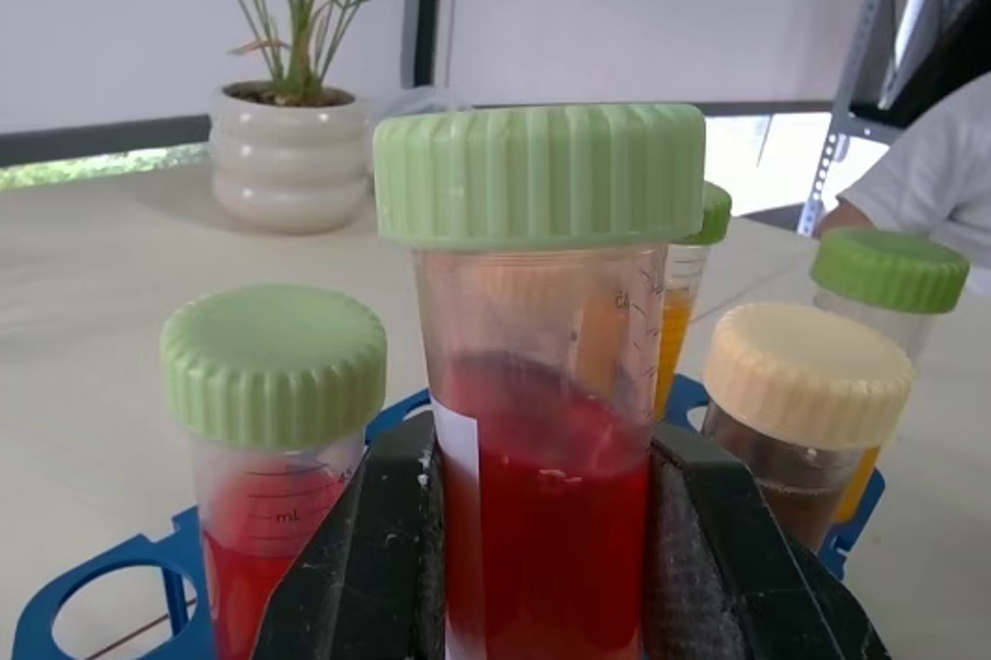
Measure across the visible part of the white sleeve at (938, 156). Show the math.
True size: about 10.3 cm
Edges: (910, 127), (968, 187)
Apparent size = sqrt((968 - 910)^2 + (187 - 127)^2) = 83 px
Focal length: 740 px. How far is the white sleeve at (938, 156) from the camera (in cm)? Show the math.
Depth = focal length * true size / apparent size = 740 * 10.3 / 83 = 91.8 cm
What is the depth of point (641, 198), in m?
0.069
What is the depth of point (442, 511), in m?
0.088
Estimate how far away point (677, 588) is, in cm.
7.7
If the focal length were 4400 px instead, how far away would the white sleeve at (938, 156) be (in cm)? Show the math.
Depth = focal length * true size / apparent size = 4400 * 10.3 / 83 = 546.0 cm
